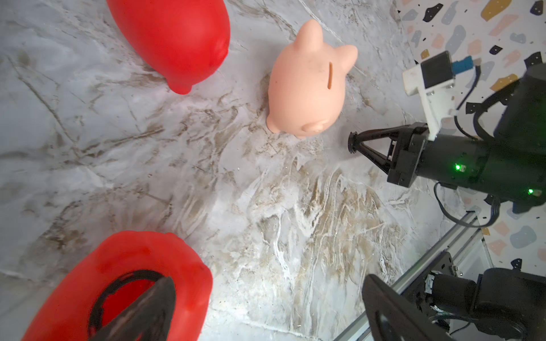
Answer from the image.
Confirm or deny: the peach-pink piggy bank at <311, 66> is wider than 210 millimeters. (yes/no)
No
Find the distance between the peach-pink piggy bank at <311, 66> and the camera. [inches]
9
